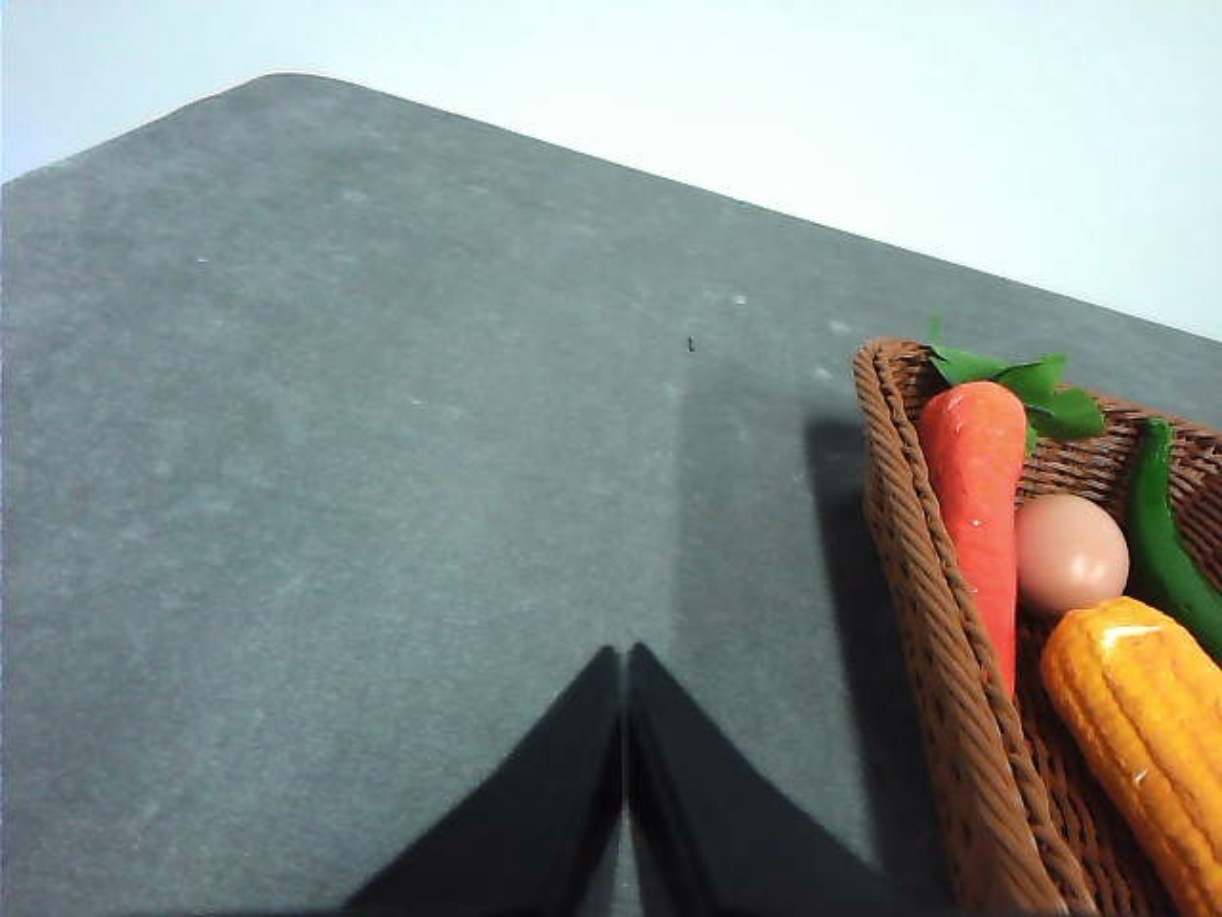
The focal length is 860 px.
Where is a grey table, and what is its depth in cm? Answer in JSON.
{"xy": [346, 478], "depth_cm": 32.1}
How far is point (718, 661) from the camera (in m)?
0.294
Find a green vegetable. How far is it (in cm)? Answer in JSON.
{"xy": [1163, 533], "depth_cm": 36.3}
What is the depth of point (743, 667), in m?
0.295
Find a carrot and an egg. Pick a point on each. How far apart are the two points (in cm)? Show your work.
Carrot: pixel (980, 486), depth ≈ 32.4 cm
Egg: pixel (1072, 554), depth ≈ 31.6 cm
Gap across the image ≈ 3.9 cm
Depth gap = 32.4 − 31.6 = 0.8 cm
Total distance = √(gap across the image² + depth gap²) = √(3.9² + 0.8²) = 4.0 cm
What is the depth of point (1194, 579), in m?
0.344
